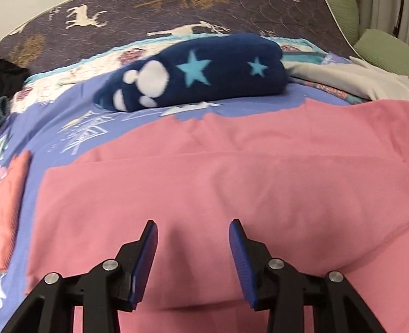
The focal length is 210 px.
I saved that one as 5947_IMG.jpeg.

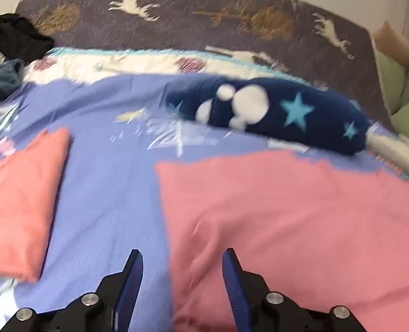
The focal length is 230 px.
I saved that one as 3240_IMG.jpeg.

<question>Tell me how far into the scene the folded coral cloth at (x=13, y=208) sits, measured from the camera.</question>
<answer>22.7 cm</answer>
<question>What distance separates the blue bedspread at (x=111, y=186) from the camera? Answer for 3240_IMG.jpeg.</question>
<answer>24.7 cm</answer>
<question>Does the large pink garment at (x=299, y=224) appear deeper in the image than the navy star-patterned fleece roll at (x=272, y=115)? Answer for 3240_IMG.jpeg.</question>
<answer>no</answer>
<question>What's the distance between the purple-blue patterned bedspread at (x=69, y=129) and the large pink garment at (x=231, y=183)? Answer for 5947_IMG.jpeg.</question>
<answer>34.1 cm</answer>
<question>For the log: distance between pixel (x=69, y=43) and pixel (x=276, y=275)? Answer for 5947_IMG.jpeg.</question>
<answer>111.4 cm</answer>
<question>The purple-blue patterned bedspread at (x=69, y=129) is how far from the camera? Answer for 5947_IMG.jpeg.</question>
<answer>33.6 cm</answer>
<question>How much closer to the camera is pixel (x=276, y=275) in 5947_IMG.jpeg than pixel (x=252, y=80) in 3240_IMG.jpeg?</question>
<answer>32.4 cm</answer>
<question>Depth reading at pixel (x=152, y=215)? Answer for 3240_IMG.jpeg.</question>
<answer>19.8 cm</answer>
